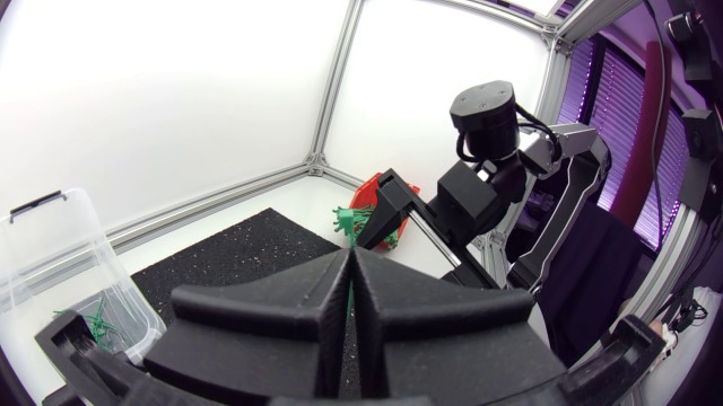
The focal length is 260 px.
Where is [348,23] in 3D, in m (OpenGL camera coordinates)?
(-0.009, 0.581, -0.793)

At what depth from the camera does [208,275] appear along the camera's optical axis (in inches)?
15.05

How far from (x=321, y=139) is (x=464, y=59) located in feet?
1.96

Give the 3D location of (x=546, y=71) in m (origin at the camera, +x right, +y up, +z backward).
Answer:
(0.618, 0.356, -0.577)

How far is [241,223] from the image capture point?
55.3 cm

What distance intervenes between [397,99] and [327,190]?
396 mm

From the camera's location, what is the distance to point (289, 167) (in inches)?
35.01

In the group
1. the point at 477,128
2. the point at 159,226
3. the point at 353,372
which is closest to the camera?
the point at 477,128

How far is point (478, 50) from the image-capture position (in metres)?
0.68

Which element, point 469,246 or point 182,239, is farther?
point 469,246

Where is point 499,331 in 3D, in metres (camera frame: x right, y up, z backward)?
(0.028, -0.028, -0.036)

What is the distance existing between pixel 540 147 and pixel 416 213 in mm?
145

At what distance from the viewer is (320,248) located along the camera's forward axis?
1.827 ft

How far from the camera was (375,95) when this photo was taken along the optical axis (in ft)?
2.83

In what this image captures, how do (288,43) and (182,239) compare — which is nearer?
(182,239)

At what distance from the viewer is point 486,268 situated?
2.017 feet

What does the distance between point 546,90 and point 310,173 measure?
88.8cm

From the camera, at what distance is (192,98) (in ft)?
1.46

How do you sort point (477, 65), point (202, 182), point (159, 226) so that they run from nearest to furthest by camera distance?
1. point (159, 226)
2. point (202, 182)
3. point (477, 65)

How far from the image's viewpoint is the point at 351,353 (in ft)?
1.08

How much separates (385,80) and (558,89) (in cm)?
59.9

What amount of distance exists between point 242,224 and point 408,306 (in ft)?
1.89

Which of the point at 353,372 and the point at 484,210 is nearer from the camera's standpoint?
the point at 484,210
